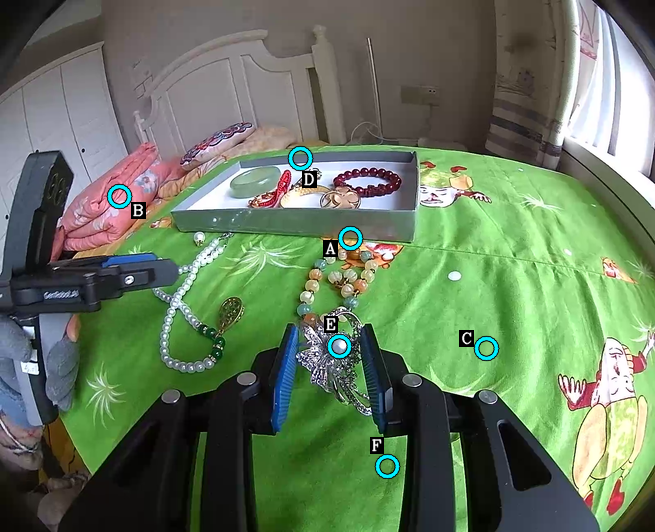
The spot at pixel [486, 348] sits 0.128 metres from the camera.
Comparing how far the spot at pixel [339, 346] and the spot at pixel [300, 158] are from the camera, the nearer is the spot at pixel [339, 346].
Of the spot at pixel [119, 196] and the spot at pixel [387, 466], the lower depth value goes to the spot at pixel [387, 466].
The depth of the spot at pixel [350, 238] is 0.225 metres.
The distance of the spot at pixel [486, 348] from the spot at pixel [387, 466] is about 0.090 metres.
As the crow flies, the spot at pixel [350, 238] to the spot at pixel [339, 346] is 0.133 metres.
